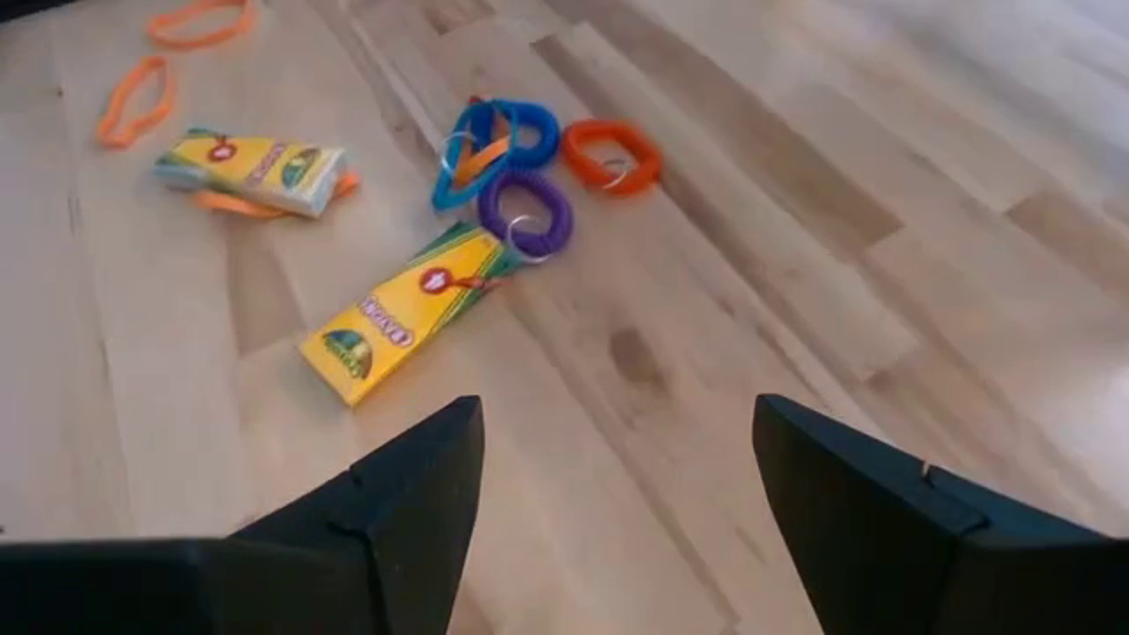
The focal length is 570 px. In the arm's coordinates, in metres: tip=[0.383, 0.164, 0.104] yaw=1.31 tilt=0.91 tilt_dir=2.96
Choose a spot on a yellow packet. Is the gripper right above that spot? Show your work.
Yellow packet: pixel (371, 337)
Going straight down, the gripper lands at: (639, 532)
Error right in the image ≈ -0.107 m
Error up in the image ≈ 0.076 m
Image right, in the arm's axes = (cos(yaw), sin(yaw)) = (cos(1.31), sin(1.31)) = (0.258, 0.966)
Image up, in the arm's axes = (-sin(yaw), cos(yaw)) = (-0.966, 0.258)
Move = error right × image right + error up × image up = -0.107 × (0.258, 0.966) + 0.076 × (-0.966, 0.258) = (-0.101, -0.084) m
New position = tip + move = (0.383, 0.164) + (-0.101, -0.084) = (0.282, 0.080) m
Length of the move = √((-0.101)² + (-0.084)²) = 0.131 m
Lined up (within 0.02 m)? 0.131 ≥ 0.02, so no
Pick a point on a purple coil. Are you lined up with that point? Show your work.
Purple coil: pixel (538, 246)
Going straight down, the gripper lands at: (639, 532)
Error right in the image ≈ -0.040 m
Error up in the image ≈ 0.128 m
Image right, in the arm's axes = (cos(yaw), sin(yaw)) = (cos(1.31), sin(1.31)) = (0.258, 0.966)
Image up, in the arm's axes = (-sin(yaw), cos(yaw)) = (-0.966, 0.258)
Move = error right × image right + error up × image up = -0.040 × (0.258, 0.966) + 0.128 × (-0.966, 0.258) = (-0.134, -0.006) m
New position = tip + move = (0.383, 0.164) + (-0.134, -0.006) = (0.249, 0.158) m
Length of the move = √((-0.134)² + (-0.006)²) = 0.134 m
Lined up (within 0.02 m)? 0.134 ≥ 0.02, so no
